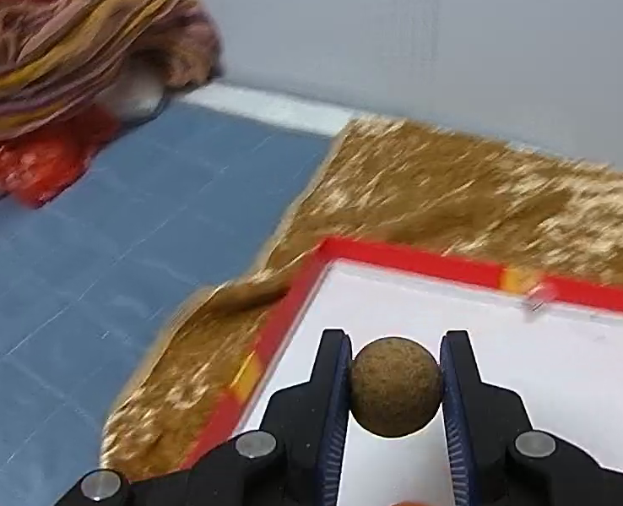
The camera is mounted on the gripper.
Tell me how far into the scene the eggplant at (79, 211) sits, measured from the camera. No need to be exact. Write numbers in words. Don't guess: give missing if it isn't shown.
missing
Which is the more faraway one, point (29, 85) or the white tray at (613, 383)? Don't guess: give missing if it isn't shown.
point (29, 85)
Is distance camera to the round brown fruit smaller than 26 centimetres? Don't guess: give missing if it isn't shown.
yes
